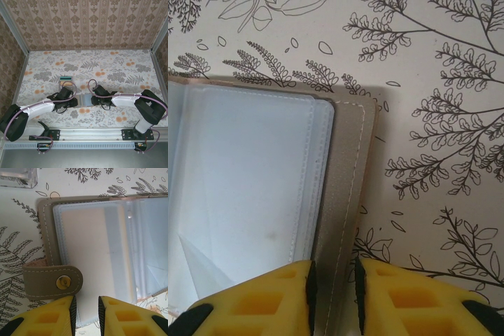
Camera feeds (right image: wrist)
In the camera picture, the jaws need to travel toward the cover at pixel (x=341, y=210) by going up.
